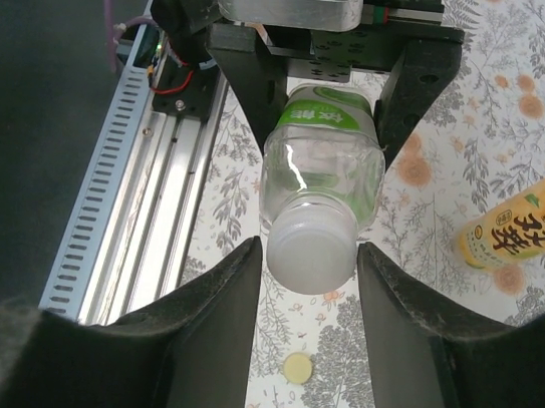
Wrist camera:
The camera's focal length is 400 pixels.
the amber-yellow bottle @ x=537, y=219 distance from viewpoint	33.6 centimetres.
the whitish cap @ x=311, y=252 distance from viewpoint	14.2 centimetres.
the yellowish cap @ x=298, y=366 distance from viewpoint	41.1 centimetres.
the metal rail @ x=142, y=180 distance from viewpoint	45.7 centimetres.
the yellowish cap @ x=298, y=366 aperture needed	3.0 centimetres.
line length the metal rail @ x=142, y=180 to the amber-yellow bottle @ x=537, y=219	41.1 centimetres.
